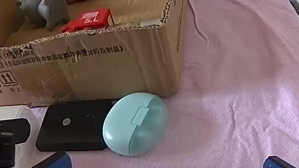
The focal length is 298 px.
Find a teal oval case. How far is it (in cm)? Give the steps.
Pixel: (136, 123)
Edge pixels: (118, 154), (152, 94)
Size in the image = √((152 - 118)² + (154 - 94)²) = 69 px
Real size ≈ 5.6 cm
Depth = focal length · real size / size in the image = 298 · 5.6 / 69 = 24.2 cm
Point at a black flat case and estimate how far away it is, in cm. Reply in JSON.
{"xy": [76, 125], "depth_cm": 25.0}
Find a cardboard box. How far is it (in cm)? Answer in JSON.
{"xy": [114, 69], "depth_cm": 24.1}
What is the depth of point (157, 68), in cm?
23.7
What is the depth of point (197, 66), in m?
0.291
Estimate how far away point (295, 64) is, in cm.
26.5
